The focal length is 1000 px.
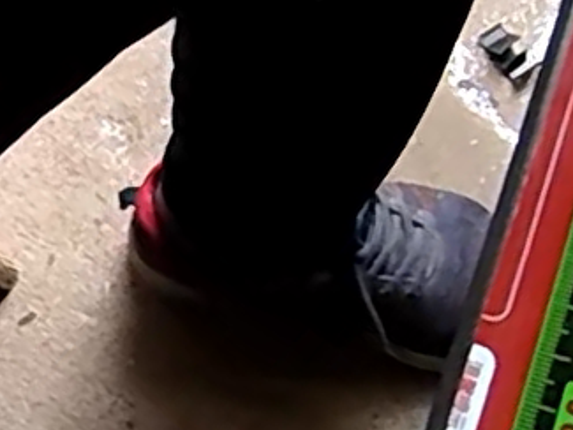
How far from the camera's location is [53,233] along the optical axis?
0.712 m

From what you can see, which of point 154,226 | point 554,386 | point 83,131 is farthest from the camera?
point 83,131

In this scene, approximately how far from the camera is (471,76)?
0.716 m

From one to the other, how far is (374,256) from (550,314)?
1.308 ft

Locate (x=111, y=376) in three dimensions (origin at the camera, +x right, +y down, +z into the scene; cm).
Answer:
(-11.6, 10.7, 66.8)

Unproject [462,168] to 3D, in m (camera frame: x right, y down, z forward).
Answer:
(0.123, -0.033, 0.690)

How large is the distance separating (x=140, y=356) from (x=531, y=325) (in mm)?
511

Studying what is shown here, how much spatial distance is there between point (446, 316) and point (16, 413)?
29.1 centimetres

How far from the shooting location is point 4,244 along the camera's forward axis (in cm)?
71.1

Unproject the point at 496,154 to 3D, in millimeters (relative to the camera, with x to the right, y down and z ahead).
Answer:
(148, -43, 694)

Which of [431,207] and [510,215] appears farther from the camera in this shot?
[431,207]

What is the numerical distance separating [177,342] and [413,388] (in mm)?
161

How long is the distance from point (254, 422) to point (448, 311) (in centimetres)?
14.8

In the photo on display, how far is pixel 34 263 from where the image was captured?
2.309 ft

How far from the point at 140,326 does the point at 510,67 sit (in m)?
0.322

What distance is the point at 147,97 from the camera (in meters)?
0.739

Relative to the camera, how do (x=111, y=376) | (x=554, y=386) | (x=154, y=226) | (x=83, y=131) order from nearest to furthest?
1. (x=554, y=386)
2. (x=154, y=226)
3. (x=111, y=376)
4. (x=83, y=131)

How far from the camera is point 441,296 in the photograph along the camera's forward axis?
1.967ft

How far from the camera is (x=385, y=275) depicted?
1.928ft

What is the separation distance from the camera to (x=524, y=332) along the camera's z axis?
7.27 inches

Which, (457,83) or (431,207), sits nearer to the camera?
(431,207)

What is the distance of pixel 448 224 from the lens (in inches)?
24.74

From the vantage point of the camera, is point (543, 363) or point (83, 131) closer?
point (543, 363)
